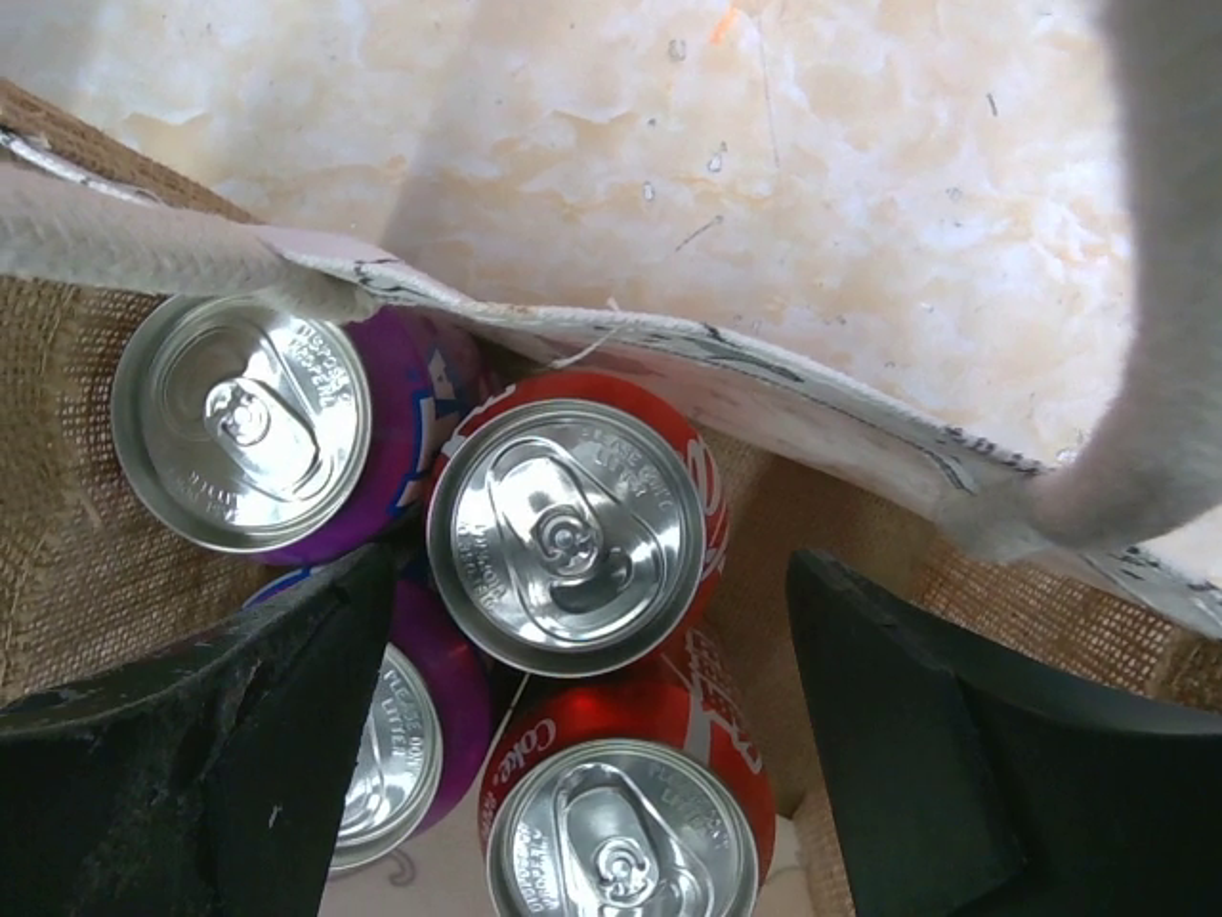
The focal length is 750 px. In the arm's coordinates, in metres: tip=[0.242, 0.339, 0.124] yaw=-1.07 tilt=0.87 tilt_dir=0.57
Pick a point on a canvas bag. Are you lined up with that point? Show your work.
Canvas bag: at (100, 587)
Spot straight below the gripper: (592, 566)
Offset right in the picture ~ -0.104 m
Offset up in the picture ~ -0.007 m
Picture right, in the arm's axes = (cos(yaw), sin(yaw)) = (cos(-1.07), sin(-1.07)) = (0.480, -0.877)
Picture up, in the arm's axes = (-sin(yaw), cos(yaw)) = (0.877, 0.480)
Move = offset right * picture right + offset up * picture up = -0.104 * (0.480, -0.877) + (-0.007) * (0.877, 0.480) = (-0.056, 0.088) m
New position = tip + move = (0.242, 0.339) + (-0.056, 0.088) = (0.186, 0.427) m
Length of the move = sqrt((-0.056)**2 + 0.088**2) = 0.104 m
Lined up (within 0.02 m)? 0.104 >= 0.02, so no
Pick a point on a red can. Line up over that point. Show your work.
Red can: at (625, 793)
Spot straight below the gripper: (592, 566)
Offset right in the picture ~ 0.007 m
Offset up in the picture ~ -0.044 m
Picture right, in the arm's axes = (cos(yaw), sin(yaw)) = (cos(-1.07), sin(-1.07)) = (0.480, -0.877)
Picture up, in the arm's axes = (-sin(yaw), cos(yaw)) = (0.877, 0.480)
Move = offset right * picture right + offset up * picture up = 0.007 * (0.480, -0.877) + (-0.044) * (0.877, 0.480) = (-0.035, -0.027) m
New position = tip + move = (0.242, 0.339) + (-0.035, -0.027) = (0.207, 0.312) m
Length of the move = sqrt((-0.035)**2 + (-0.027)**2) = 0.044 m
Lined up to begin with (within 0.02 m)? 0.044 >= 0.02, so no
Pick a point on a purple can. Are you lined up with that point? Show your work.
Purple can: at (277, 434)
Spot straight below the gripper: (592, 566)
Offset right in the picture ~ -0.061 m
Offset up in the picture ~ 0.026 m
Picture right, in the arm's axes = (cos(yaw), sin(yaw)) = (cos(-1.07), sin(-1.07)) = (0.480, -0.877)
Picture up, in the arm's axes = (-sin(yaw), cos(yaw)) = (0.877, 0.480)
Move = offset right * picture right + offset up * picture up = -0.061 * (0.480, -0.877) + 0.026 * (0.877, 0.480) = (-0.006, 0.066) m
New position = tip + move = (0.242, 0.339) + (-0.006, 0.066) = (0.236, 0.405) m
Length of the move = sqrt((-0.006)**2 + 0.066**2) = 0.066 m
Lined up (within 0.02 m)? 0.066 >= 0.02, so no
